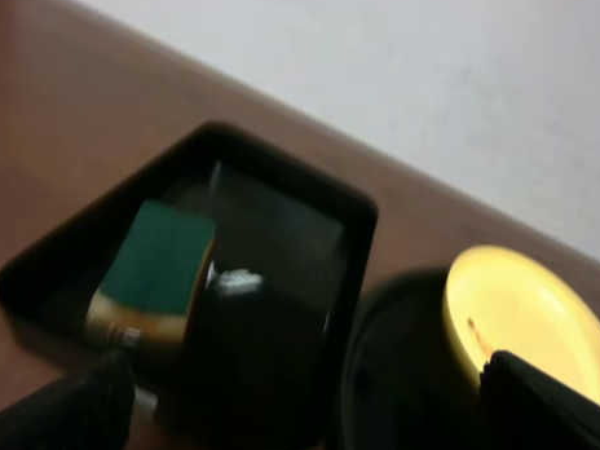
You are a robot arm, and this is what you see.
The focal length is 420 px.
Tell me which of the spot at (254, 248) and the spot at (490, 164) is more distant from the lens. the spot at (490, 164)
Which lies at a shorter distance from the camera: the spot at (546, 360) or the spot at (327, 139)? the spot at (546, 360)
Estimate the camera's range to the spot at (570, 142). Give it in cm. 54.4 centimeters
